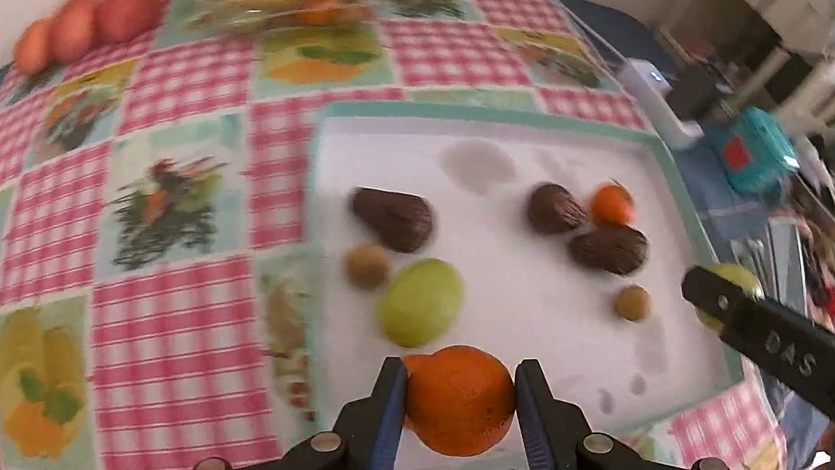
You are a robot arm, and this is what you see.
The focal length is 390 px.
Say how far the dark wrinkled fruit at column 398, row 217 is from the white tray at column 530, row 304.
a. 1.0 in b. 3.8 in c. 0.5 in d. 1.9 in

b.

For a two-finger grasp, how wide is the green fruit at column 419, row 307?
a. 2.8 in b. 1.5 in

b.

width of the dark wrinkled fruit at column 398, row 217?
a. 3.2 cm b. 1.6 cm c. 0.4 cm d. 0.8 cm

a.

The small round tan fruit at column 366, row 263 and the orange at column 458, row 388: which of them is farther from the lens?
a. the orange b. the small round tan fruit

b.

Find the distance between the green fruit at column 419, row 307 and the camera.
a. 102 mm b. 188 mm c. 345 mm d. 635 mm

b.

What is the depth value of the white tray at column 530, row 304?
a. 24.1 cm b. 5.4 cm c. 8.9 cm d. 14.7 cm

a.

